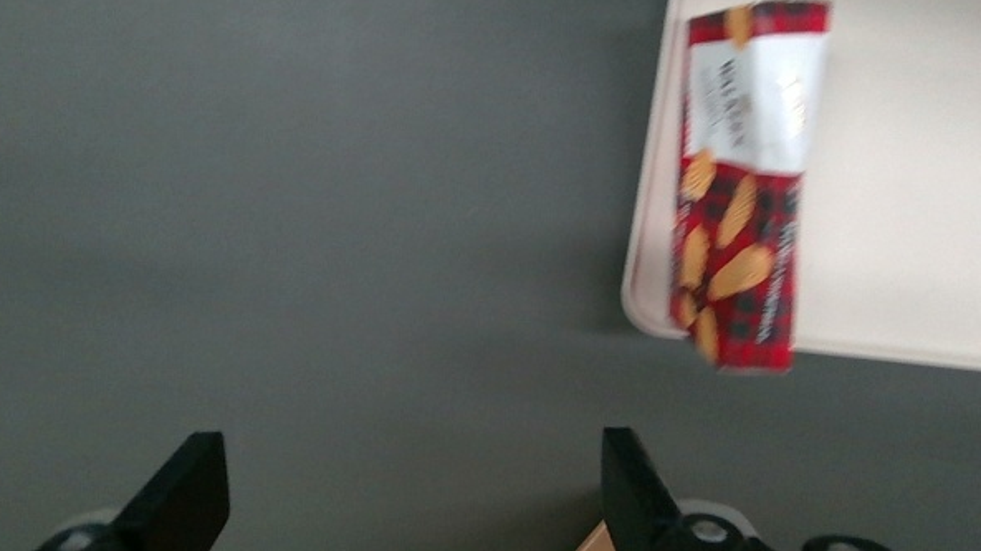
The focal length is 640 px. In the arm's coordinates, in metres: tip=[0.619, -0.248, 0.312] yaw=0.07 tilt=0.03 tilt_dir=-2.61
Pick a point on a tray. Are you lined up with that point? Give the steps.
Tray: pixel (899, 156)
Spot straight below the gripper: (450, 226)
Error right in the picture ≈ 0.313 m
Error up in the picture ≈ 0.049 m
Picture right, in the arm's axes = (cos(yaw), sin(yaw)) = (cos(0.07), sin(0.07)) = (0.998, 0.070)
Picture up, in the arm's axes = (-sin(yaw), cos(yaw)) = (-0.070, 0.998)
Move = error right · picture right + error up · picture up = 0.313 · (0.998, 0.070) + 0.049 · (-0.070, 0.998) = (0.309, 0.071) m
Goal = tip + move = (0.619, -0.248) + (0.309, 0.071) = (0.928, -0.177) m
Length of the move = √(0.309² + 0.071²) = 0.317 m
Lined up (within 0.02 m)? 0.317 ≥ 0.02, so no
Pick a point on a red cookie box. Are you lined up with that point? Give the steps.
Red cookie box: pixel (745, 181)
Spot straight below the gripper: (450, 226)
Error right in the picture ≈ 0.172 m
Error up in the picture ≈ 0.042 m
Picture right, in the arm's axes = (cos(yaw), sin(yaw)) = (cos(0.07), sin(0.07)) = (0.998, 0.070)
Picture up, in the arm's axes = (-sin(yaw), cos(yaw)) = (-0.070, 0.998)
Move = error right · picture right + error up · picture up = 0.172 · (0.998, 0.070) + 0.042 · (-0.070, 0.998) = (0.169, 0.054) m
Goal = tip + move = (0.619, -0.248) + (0.169, 0.054) = (0.788, -0.194) m
Length of the move = √(0.169² + 0.054²) = 0.177 m
Lined up (within 0.02 m)? 0.177 ≥ 0.02, so no
